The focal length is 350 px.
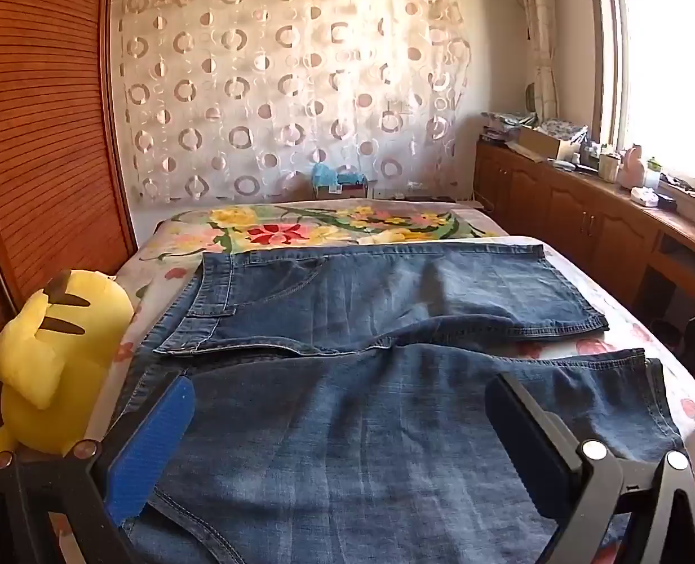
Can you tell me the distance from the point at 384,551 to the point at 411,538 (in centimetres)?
2.0

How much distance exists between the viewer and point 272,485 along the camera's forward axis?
7.49 inches

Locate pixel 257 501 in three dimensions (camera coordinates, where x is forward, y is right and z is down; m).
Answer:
(0.179, -0.054, 0.134)

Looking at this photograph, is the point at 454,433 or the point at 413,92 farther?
the point at 413,92

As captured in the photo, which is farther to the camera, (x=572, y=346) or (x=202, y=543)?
(x=572, y=346)

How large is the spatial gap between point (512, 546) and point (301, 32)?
222.7 cm

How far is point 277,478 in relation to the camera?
196mm

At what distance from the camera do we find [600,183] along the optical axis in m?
1.273

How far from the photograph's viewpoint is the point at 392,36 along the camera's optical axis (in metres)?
1.720

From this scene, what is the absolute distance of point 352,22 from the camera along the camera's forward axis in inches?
65.08

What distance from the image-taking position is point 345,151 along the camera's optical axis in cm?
206.2

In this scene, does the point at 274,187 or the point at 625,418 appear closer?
the point at 625,418

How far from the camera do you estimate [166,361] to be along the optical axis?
10.81 inches

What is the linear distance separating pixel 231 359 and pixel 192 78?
2031mm

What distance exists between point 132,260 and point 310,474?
1.055m

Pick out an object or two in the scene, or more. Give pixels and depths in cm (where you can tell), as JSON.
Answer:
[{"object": "wooden wardrobe", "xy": [9, 155]}, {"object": "floral bedspread", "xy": [324, 228], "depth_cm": 128.2}, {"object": "yellow plush toy", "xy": [60, 352], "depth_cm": 41.3}, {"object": "wooden cabinet", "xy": [601, 217], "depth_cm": 122.8}]

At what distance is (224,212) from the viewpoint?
1.389 m

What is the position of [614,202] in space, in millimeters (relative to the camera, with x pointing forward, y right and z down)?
(1134, 1133, -334)
